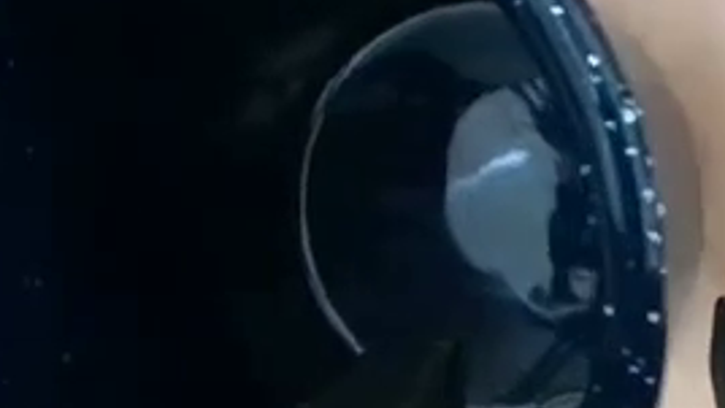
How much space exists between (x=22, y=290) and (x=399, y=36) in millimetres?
74

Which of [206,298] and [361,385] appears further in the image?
[206,298]

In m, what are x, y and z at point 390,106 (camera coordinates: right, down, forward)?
(0.006, -0.018, 0.166)

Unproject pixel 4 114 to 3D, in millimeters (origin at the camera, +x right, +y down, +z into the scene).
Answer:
(-47, -12, 125)

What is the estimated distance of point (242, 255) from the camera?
164 millimetres

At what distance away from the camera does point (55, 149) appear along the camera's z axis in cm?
13.4

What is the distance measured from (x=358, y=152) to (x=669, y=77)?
0.196 feet

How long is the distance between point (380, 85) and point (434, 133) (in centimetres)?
1.4

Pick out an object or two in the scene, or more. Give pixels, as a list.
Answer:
- mug wall (593,231)

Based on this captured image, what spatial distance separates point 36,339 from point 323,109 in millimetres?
62

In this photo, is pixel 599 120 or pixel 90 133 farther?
pixel 90 133

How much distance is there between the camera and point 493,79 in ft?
0.527

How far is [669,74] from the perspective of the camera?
15.2 cm

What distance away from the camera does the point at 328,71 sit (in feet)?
0.536

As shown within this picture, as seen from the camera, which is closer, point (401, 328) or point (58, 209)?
point (58, 209)

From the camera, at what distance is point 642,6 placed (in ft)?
0.502

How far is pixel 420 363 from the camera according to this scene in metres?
0.085

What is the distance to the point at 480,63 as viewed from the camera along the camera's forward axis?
160 mm
